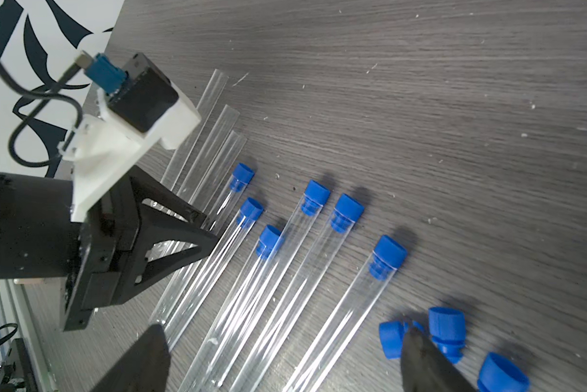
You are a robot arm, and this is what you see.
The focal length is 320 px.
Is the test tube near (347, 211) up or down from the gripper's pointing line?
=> down
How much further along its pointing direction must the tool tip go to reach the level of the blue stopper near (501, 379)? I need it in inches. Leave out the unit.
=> 0.7
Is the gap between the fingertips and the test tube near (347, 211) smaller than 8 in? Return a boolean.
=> True
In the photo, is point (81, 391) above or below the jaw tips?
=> Below
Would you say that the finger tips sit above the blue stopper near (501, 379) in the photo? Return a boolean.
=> True
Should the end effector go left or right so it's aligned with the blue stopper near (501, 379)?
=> right
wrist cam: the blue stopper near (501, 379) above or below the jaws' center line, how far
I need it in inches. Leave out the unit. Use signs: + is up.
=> -1.9
